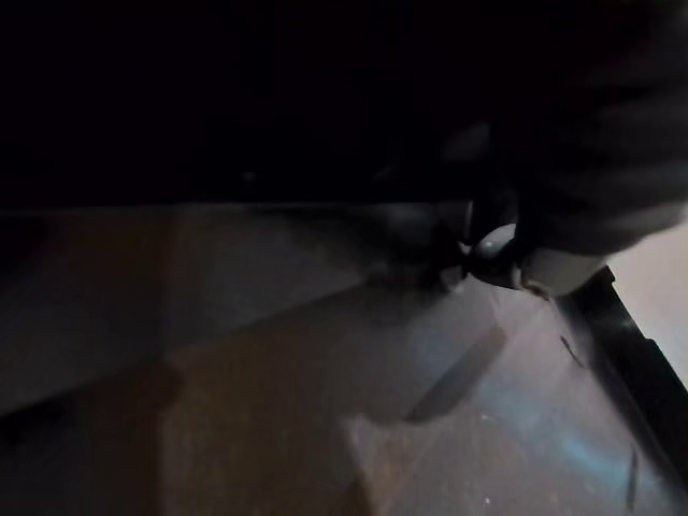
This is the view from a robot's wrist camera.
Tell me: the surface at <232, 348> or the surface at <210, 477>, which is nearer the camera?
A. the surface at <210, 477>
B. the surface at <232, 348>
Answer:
A
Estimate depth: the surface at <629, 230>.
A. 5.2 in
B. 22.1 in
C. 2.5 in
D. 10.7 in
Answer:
C
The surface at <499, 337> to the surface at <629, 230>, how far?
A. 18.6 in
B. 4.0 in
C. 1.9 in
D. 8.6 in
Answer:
B
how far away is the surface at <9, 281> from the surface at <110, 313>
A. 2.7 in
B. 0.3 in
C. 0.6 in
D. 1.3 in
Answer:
D
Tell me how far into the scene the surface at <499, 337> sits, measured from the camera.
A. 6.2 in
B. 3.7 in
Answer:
A
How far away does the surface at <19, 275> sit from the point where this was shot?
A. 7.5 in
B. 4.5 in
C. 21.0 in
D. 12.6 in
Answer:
B
